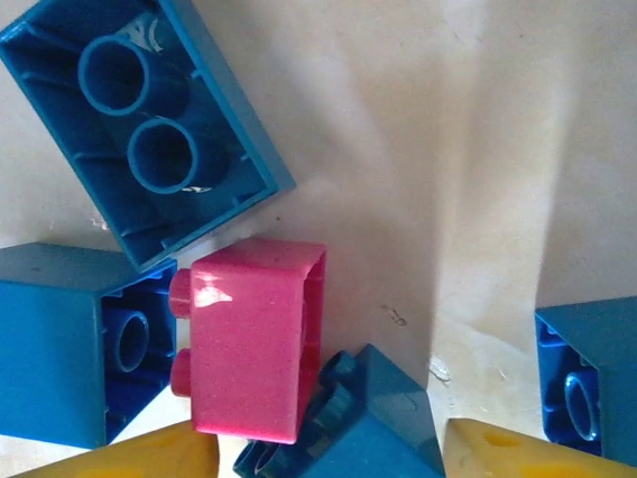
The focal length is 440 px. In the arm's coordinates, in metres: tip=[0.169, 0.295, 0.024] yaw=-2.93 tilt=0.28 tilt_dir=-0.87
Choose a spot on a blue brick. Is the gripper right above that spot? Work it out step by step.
Blue brick: pixel (357, 449)
Where the gripper would land: (331, 440)
Error right in the image ≈ 0.007 m
Error up in the image ≈ 0.007 m, ignoring height (the point only appears below the landing spot because of the viewpoint)
Image right, in the arm's axes = (cos(yaw), sin(yaw)) = (cos(-2.93), sin(-2.93)) = (-0.978, -0.210)
Image up, in the arm's axes = (-sin(yaw), cos(yaw)) = (0.210, -0.978)
Move = error right × image right + error up × image up = 0.007 × (-0.978, -0.210) + 0.007 × (0.210, -0.978) = (-0.005, -0.008) m
Goal = tip + move = (0.169, 0.295) + (-0.005, -0.008) = (0.164, 0.287) m
Length of the move = √((-0.005)² + (-0.008)²) = 0.009 m
Lined up (within 0.02 m)? 0.009 < 0.02, so yes
